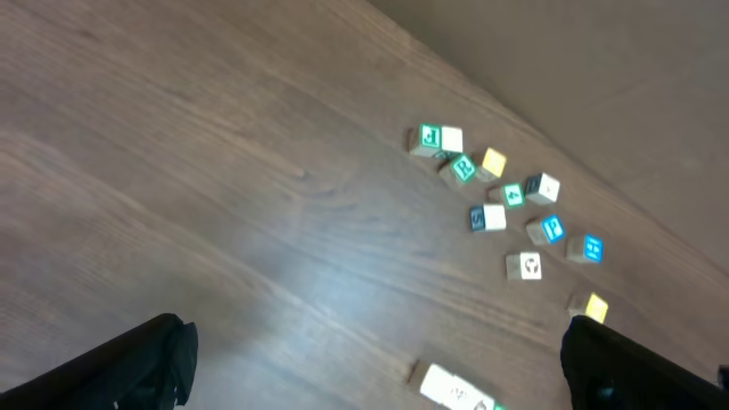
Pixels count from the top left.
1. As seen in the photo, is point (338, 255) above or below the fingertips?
Above
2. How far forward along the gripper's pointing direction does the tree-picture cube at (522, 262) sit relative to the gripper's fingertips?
Approximately 0.317 m
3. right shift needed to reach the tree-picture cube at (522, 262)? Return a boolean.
True
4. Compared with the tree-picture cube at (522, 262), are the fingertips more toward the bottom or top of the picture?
Bottom
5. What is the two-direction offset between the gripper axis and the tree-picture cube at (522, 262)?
0.197 m right and 0.197 m down
